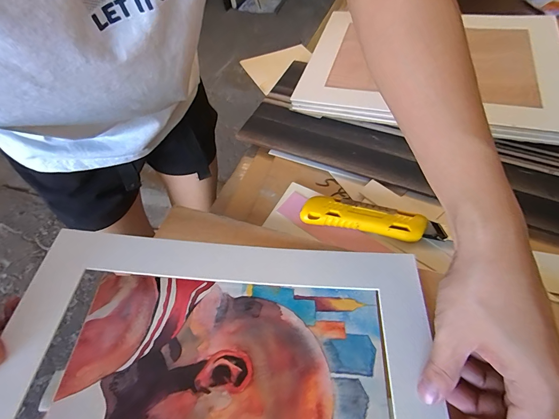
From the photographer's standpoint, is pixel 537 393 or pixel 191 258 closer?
pixel 537 393

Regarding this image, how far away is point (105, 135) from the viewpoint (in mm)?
430

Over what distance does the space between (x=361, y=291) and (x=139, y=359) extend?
0.660 feet

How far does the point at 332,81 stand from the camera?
1.434 feet

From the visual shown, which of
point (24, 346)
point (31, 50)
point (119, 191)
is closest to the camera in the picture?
point (31, 50)

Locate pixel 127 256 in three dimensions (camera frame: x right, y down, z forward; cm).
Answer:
(-14.3, 4.5, 29.3)

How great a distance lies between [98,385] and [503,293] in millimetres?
307

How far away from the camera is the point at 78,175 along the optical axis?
0.464m

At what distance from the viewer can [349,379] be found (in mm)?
247

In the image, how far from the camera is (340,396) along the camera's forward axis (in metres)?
0.241

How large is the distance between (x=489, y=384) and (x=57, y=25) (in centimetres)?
39.5

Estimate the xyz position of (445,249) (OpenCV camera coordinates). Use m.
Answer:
(0.170, 0.041, 0.317)

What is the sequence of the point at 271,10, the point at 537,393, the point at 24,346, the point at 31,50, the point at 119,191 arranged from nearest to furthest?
the point at 537,393
the point at 31,50
the point at 24,346
the point at 119,191
the point at 271,10

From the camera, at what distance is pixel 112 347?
10.61 inches

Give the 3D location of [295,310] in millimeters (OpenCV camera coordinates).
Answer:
(15, 91, 278)

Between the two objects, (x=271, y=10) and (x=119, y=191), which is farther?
(x=271, y=10)

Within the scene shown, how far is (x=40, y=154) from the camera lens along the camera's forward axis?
430 mm

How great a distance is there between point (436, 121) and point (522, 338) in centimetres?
15.1

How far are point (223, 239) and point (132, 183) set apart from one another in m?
0.271

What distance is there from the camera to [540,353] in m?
0.181

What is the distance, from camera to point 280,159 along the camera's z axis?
0.399m

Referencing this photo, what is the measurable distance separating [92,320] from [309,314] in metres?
0.199

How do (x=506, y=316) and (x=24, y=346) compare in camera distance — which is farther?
(x=24, y=346)
